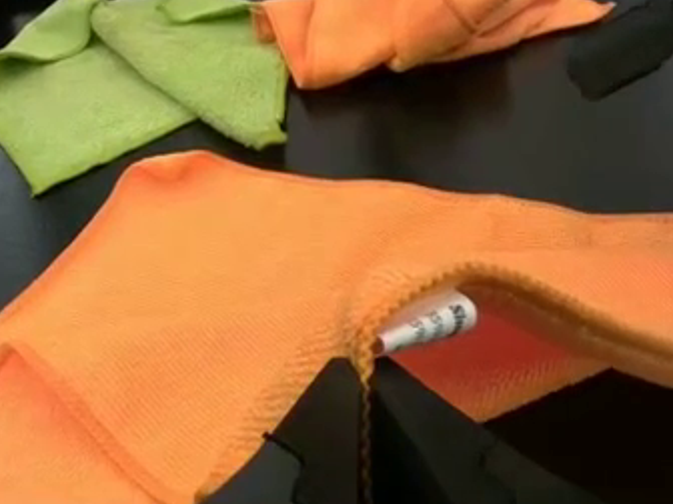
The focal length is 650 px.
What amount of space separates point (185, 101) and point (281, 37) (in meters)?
0.08

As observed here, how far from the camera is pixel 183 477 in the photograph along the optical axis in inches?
7.92

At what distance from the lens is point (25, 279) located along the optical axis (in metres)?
0.29

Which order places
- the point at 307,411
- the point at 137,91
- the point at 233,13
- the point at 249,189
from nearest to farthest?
the point at 307,411
the point at 249,189
the point at 137,91
the point at 233,13

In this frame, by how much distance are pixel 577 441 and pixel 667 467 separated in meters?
0.03

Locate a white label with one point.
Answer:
[425, 327]

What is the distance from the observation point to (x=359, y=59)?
39.5 centimetres

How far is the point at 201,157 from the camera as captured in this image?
0.33m

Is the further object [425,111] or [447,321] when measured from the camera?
[425,111]

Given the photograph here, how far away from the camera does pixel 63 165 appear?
36.2 cm

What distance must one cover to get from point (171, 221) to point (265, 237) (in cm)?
4.8

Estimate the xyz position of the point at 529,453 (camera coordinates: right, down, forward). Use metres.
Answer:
(0.062, 0.065, 0.212)

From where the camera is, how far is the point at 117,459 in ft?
0.68

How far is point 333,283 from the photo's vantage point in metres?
0.27

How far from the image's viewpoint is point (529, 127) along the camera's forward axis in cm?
35.7

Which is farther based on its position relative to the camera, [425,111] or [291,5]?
[291,5]

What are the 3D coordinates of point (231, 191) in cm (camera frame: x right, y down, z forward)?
(-5.3, -3.0, 32.1)

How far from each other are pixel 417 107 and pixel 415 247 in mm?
136
